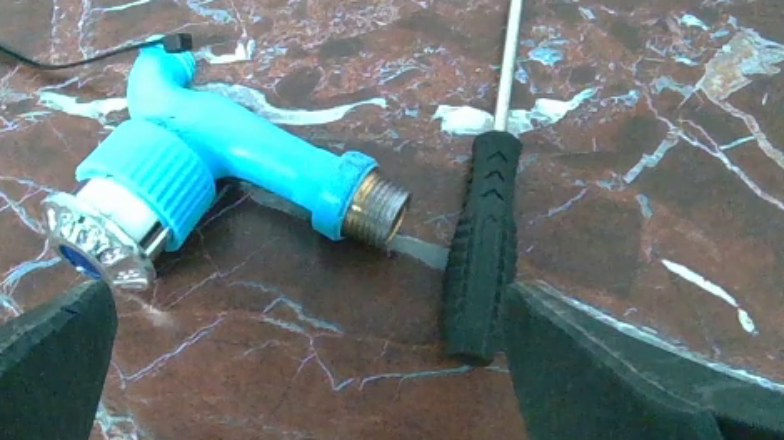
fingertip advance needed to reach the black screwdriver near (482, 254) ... 3.1 cm
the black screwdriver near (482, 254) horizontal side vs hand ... Right
